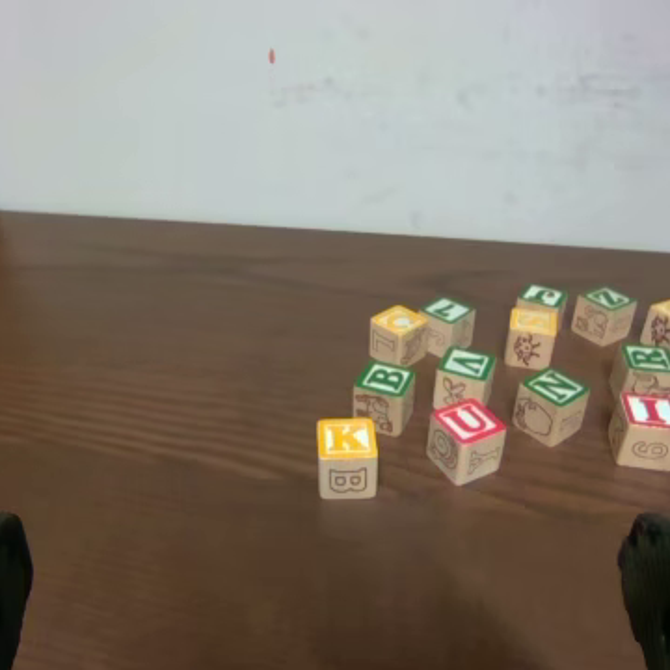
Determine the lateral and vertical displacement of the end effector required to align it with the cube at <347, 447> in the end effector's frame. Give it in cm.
Move the gripper 1.3 cm right and 11.5 cm down.
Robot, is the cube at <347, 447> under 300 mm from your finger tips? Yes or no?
Yes
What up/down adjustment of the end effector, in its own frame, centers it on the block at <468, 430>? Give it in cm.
Go 11.3 cm down.
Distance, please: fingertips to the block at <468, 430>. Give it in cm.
23.7 cm, roughly.
